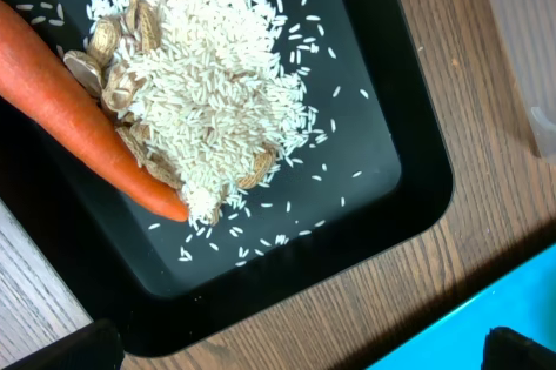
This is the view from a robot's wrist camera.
Is the end effector offset to the left relative to the black tray located at (x=169, y=300)?
Answer:
no
Would the gripper's fingertips stop short of the black tray located at (x=169, y=300) on a forward move of 0.2 meters?
Answer:
no
